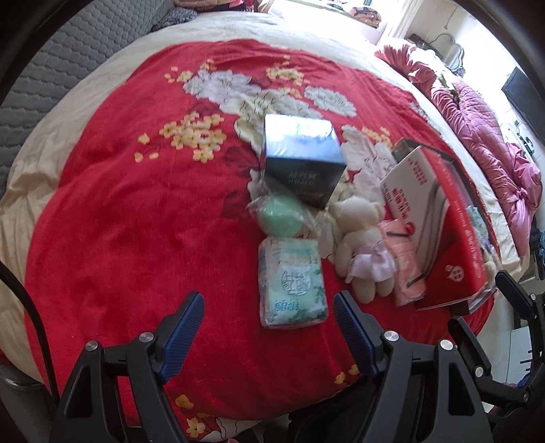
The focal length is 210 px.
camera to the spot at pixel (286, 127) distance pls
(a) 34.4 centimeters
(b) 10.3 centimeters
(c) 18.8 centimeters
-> (c)
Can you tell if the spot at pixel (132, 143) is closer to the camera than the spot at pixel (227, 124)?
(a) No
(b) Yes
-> (b)
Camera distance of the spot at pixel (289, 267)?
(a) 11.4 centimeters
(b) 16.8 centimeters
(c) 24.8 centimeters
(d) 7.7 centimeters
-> (b)
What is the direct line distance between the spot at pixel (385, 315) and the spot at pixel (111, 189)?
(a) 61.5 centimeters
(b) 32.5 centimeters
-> (b)
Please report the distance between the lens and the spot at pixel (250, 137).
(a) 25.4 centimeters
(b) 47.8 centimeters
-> (a)
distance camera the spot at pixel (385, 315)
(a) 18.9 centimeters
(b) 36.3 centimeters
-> (a)
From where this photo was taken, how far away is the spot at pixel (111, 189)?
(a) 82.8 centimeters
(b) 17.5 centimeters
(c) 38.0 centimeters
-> (b)
